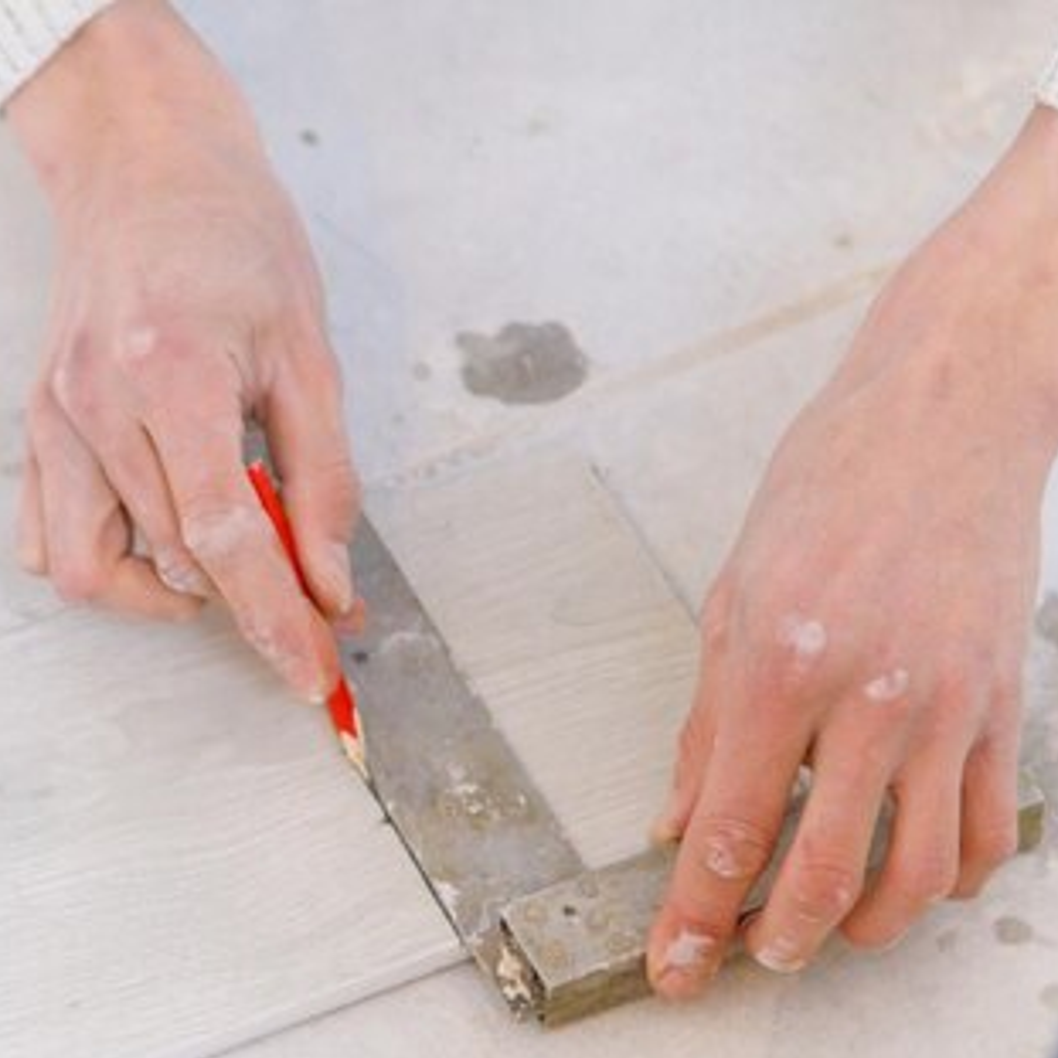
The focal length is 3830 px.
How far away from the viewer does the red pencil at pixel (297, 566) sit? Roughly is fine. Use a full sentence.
The distance between the lens and the red pencil at pixel (297, 566) is 95 centimeters.
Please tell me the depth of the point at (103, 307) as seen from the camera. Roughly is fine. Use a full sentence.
The range from the camera to the point at (103, 307) is 96 centimeters.
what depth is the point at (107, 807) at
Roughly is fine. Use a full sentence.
From the lens, the point at (107, 807) is about 97 centimeters away.
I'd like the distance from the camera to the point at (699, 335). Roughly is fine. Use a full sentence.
From the viewpoint of this photo, the point at (699, 335) is 106 centimeters away.
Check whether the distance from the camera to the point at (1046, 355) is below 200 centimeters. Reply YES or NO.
YES
